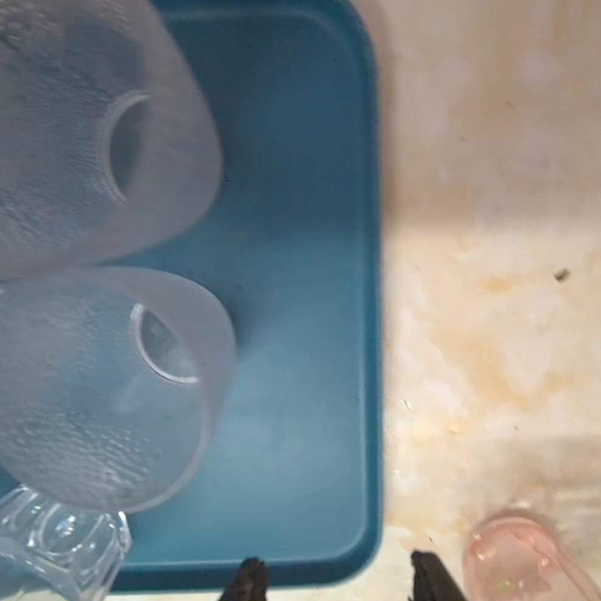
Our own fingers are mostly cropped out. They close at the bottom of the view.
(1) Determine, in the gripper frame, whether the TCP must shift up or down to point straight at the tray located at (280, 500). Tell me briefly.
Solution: It's down.
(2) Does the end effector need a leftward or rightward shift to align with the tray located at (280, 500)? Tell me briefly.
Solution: My answer: left.
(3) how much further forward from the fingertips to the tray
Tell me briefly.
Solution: 0.111 metres ahead.
